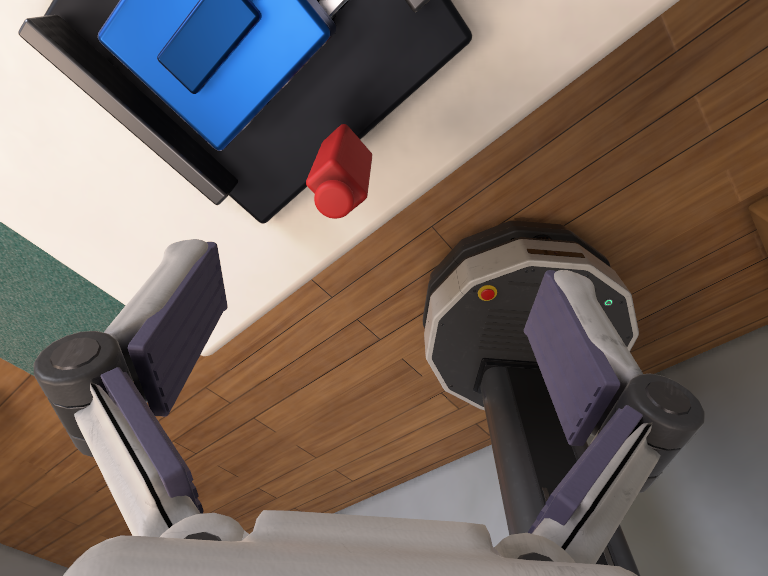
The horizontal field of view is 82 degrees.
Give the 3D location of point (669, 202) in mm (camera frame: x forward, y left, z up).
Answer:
(1206, -787, 236)

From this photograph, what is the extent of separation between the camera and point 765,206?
116.2 centimetres

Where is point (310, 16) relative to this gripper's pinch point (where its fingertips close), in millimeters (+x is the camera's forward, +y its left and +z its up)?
(135, 44, 168)

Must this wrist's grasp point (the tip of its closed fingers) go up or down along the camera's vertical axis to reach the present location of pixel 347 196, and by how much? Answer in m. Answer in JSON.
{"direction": "up", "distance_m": 0.054}

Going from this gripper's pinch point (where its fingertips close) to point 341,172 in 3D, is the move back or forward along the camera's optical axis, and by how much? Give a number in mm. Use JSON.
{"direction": "forward", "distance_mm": 131}

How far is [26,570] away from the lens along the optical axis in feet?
8.524

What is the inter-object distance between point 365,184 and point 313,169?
1.36 inches

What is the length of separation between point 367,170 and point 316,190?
57mm

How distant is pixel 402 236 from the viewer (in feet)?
4.240

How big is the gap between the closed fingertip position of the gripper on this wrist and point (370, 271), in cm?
123.4

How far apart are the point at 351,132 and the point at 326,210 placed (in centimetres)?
9.0

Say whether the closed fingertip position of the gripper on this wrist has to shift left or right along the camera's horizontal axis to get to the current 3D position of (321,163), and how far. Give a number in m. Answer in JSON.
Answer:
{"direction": "left", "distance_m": 0.038}

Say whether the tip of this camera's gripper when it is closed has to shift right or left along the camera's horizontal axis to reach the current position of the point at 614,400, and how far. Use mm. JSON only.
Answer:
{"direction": "right", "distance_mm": 56}

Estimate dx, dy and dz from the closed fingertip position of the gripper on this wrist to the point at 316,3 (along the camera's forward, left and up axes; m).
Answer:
(0.151, 0.043, 0.186)

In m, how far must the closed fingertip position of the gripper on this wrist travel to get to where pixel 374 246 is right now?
1.186

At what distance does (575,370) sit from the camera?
0.108 meters

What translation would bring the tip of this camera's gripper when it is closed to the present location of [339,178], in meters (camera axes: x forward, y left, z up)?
(0.133, 0.026, 0.067)

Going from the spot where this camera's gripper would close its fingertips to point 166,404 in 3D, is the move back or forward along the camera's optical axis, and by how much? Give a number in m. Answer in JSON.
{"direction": "back", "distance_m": 0.032}

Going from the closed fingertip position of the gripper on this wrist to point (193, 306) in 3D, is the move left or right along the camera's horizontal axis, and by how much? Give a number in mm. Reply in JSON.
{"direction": "left", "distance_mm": 49}

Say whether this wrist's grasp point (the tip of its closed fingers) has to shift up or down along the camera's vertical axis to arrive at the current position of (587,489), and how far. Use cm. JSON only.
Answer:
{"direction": "down", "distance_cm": 3.5}
